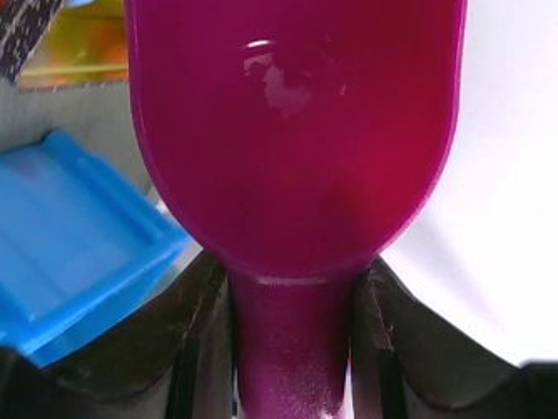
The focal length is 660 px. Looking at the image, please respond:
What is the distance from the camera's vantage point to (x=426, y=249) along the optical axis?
0.724 meters

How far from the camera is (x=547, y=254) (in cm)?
63.4

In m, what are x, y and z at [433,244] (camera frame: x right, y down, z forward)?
(0.169, 0.038, 0.714)

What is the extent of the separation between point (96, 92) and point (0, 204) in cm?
11.4

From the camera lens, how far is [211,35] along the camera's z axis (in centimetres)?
11.3

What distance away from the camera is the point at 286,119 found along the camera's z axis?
0.384 ft

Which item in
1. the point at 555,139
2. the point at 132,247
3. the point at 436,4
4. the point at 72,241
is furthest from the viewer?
the point at 555,139

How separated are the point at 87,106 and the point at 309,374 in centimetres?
35.5

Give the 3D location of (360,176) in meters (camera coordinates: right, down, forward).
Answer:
(0.015, -0.006, 0.117)

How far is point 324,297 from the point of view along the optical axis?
0.121 m

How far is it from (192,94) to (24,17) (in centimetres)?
13.5

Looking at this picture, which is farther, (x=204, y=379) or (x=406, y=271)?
(x=406, y=271)

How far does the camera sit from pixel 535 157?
0.576m

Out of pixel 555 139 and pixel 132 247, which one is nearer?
pixel 132 247

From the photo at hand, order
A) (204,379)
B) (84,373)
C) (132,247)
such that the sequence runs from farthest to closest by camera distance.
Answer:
1. (132,247)
2. (204,379)
3. (84,373)

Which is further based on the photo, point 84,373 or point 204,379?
point 204,379

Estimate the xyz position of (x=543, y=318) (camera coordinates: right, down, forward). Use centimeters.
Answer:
(27.9, 11.4, 68.6)

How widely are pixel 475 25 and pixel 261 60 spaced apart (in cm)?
46.7

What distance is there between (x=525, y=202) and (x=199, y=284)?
564mm

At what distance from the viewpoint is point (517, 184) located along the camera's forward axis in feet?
1.984

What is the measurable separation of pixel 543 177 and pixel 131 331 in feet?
1.847

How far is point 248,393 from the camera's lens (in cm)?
13.2

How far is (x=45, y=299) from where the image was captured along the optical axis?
1.048 ft
